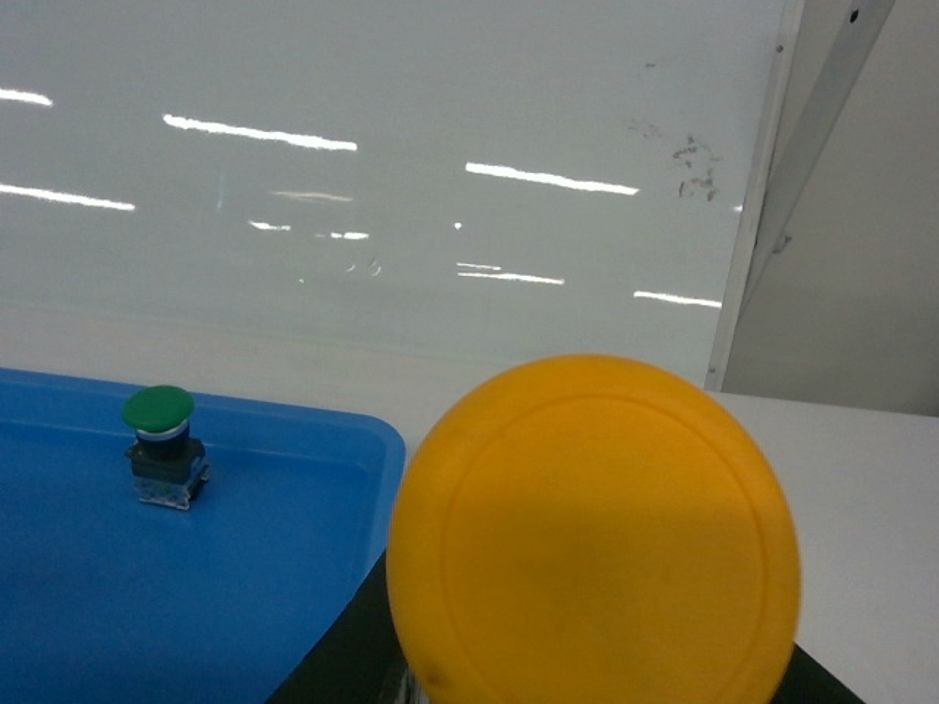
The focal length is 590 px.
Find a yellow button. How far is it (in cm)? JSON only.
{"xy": [592, 543], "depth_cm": 6.4}
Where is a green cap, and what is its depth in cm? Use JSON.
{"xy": [154, 409], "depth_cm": 34.1}
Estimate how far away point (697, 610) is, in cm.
6.2
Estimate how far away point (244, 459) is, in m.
0.42
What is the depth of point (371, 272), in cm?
56.2
